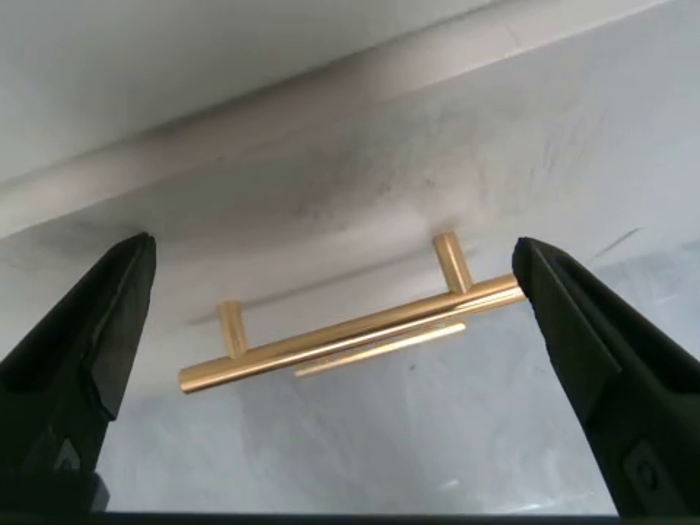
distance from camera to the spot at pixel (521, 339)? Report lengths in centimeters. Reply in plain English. The distance from the camera to the spot at pixel (521, 339) is 63.1cm.
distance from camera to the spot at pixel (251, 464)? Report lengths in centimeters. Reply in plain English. The distance from the camera to the spot at pixel (251, 464) is 66.2cm.
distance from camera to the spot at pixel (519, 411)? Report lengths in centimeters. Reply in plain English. The distance from the camera to the spot at pixel (519, 411) is 61.8cm.
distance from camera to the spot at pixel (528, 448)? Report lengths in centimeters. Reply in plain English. The distance from the camera to the spot at pixel (528, 448) is 61.3cm.
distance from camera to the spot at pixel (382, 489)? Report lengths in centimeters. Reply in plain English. The distance from the camera to the spot at pixel (382, 489) is 62.6cm.
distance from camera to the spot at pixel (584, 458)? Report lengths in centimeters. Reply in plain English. The distance from the camera to the spot at pixel (584, 458) is 60.7cm.
